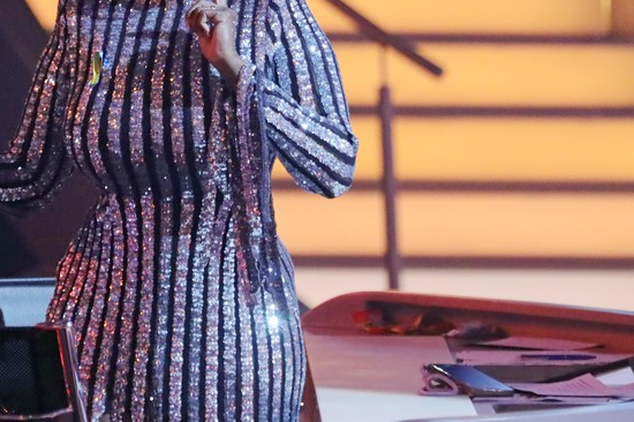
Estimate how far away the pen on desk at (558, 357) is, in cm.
1225.8
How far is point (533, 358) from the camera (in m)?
12.28
